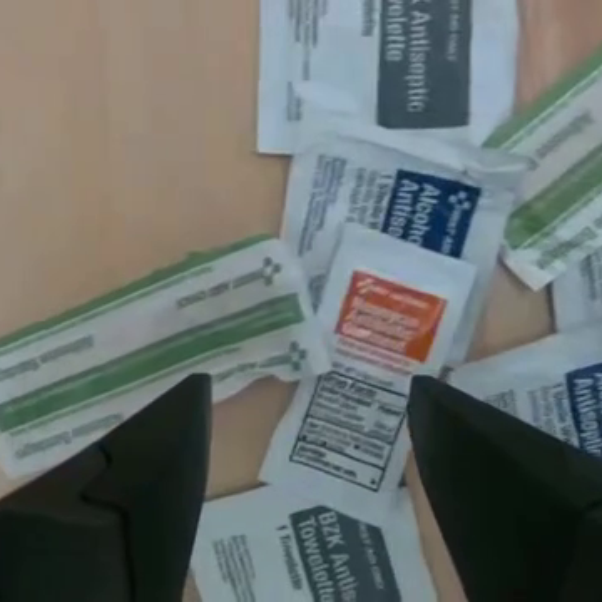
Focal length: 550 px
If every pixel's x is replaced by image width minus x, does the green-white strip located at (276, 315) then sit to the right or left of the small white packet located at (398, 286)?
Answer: right
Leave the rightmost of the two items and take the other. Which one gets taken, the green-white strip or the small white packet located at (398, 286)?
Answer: the green-white strip
